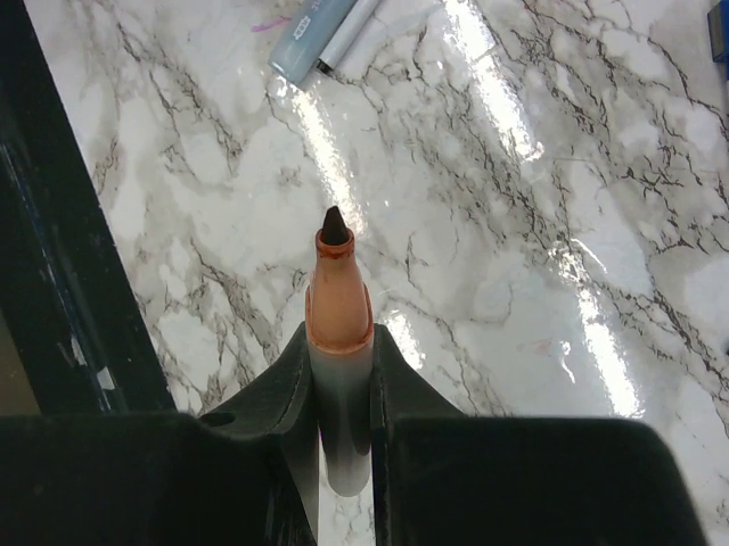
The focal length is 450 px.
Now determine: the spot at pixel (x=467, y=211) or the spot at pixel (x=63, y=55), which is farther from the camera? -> the spot at pixel (x=63, y=55)
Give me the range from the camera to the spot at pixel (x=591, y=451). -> 0.032 meters
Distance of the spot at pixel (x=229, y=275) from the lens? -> 0.288 meters
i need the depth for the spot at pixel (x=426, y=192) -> 0.247 meters
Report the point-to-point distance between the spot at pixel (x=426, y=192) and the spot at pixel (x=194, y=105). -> 0.160 meters
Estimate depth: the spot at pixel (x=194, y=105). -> 0.282 meters
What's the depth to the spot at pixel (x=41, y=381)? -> 0.341 meters
